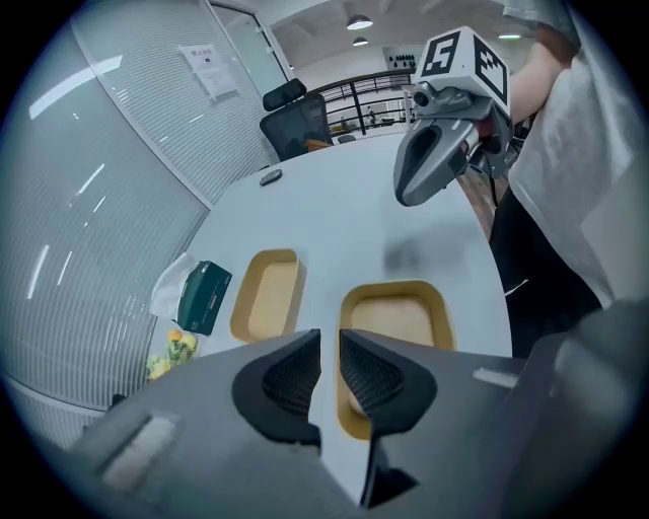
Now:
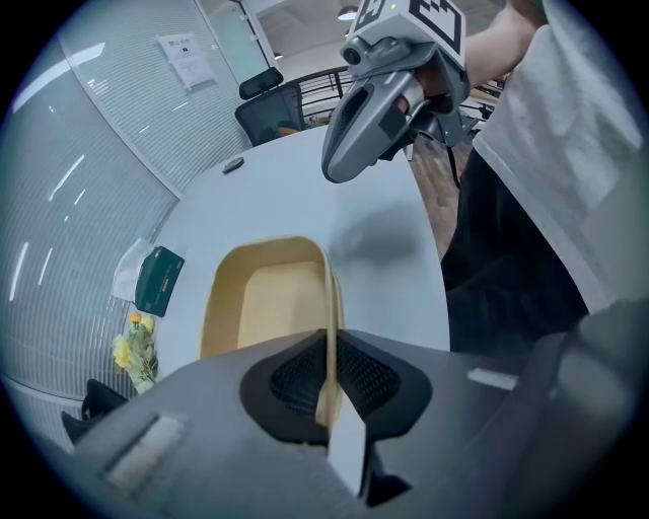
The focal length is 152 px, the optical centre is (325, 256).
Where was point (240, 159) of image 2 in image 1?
[279, 172]
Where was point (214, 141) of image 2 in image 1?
[241, 152]
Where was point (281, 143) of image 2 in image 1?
[318, 156]
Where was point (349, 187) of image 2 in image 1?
[410, 206]
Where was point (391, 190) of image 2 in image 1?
[449, 211]
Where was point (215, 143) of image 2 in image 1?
[242, 154]
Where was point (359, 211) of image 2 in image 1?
[425, 232]
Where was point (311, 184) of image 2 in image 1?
[370, 202]
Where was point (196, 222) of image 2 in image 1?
[237, 234]
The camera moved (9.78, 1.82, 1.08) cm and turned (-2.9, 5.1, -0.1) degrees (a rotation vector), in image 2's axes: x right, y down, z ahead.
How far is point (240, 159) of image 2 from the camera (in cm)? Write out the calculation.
Match in image 1: (279, 172)
Lens distortion: too large to triangulate
Estimated depth ≈ 47.4 cm
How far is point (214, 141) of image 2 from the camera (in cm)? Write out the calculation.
Match in image 1: (241, 152)
Lens distortion: too large to triangulate
Estimated depth ≈ 72.7 cm
